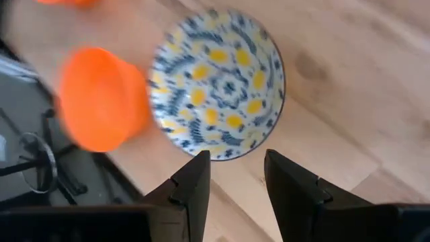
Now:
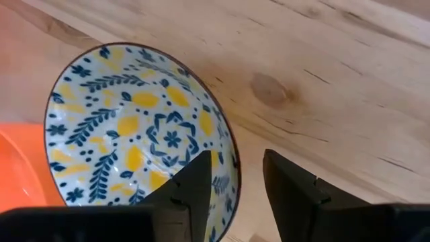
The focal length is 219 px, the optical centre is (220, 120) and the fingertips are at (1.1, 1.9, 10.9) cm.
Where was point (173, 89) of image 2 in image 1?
[242, 52]
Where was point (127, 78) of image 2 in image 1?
[214, 37]
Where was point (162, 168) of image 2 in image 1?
[216, 108]
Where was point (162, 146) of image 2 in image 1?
[220, 92]
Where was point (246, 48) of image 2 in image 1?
[298, 34]
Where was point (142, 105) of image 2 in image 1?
[215, 59]
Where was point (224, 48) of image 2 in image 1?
[282, 31]
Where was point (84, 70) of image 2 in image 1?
[195, 25]
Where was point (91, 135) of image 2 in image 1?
[177, 71]
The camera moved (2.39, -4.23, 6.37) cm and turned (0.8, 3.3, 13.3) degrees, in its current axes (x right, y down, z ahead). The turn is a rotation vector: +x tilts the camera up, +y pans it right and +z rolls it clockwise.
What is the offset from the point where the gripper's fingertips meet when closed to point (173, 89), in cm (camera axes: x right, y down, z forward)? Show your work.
Match in image 1: (242, 52)
Lens distortion: small
Corrected for the turn = (242, 52) rotated by (-0.8, -3.3, -13.3) degrees = (214, 54)
Shift in x = 214 - 173 = 41 px
Pixels from centre = 214 - 220 = -6 px
Depth = (focal length · move right - pixels from centre · move ahead) / shift = (219 · 2.39 - (-6) · 6.37) / 41 = (523.41 - (-38.22)) / 41 = 561.63 / 41 = 13.7 cm
Right of the camera = (x - centre x) · depth / focal length = (173 - 220) · 13.7 / 219 = -2.9 cm
Down from the camera = (y - centre y) · depth / focal length = (89 - 120) · 13.7 / 219 = -1.9 cm
Offset = (right, down, depth) - fingertips = (-2.9, -1.9, 13.7) - (1.1, 1.9, 10.9) = (-4.0, -3.8, 2.8) cm
Between the fingers? no
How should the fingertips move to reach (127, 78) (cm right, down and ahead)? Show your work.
Match in image 1: (214, 37)
Lens distortion: small
Corrected for the turn = (214, 37) rotated by (-0.8, -3.3, -13.3) degrees = (183, 45)
Shift in x = 183 - 127 = 56 px
Pixels from centre = 183 - 220 = -37 px
Depth = (focal length · move right - pixels from centre · move ahead) / shift = (219 · 2.39 - (-37) · 6.37) / 56 = (523.41 - (-235.69)) / 56 = 759.1 / 56 = 13.6 cm
Right of the camera = (x - centre x) · depth / focal length = (127 - 220) · 13.6 / 219 = -5.8 cm
Down from the camera = (y - centre y) · depth / focal length = (78 - 120) · 13.6 / 219 = -2.6 cm
Offset = (right, down, depth) - fingertips = (-5.8, -2.6, 13.6) - (1.1, 1.9, 10.9) = (-6.9, -4.5, 2.7) cm
Between the fingers? no
